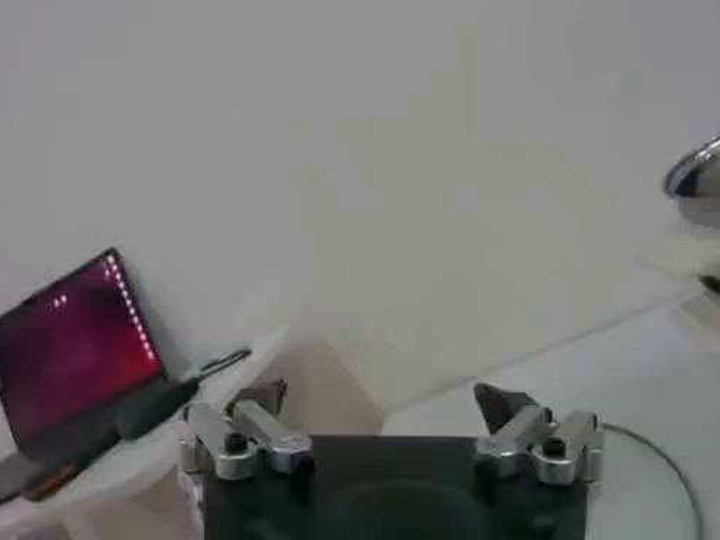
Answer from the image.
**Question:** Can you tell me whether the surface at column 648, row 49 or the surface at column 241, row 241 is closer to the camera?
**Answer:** the surface at column 648, row 49

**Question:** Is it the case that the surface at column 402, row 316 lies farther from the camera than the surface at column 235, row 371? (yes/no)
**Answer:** yes

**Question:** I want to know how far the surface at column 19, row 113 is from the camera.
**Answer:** approx. 81.8 cm

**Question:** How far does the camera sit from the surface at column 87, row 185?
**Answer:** approx. 82.1 cm

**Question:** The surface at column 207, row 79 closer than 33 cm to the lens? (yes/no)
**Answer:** no

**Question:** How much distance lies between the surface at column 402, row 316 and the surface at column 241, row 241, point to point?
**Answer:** approx. 28.4 cm

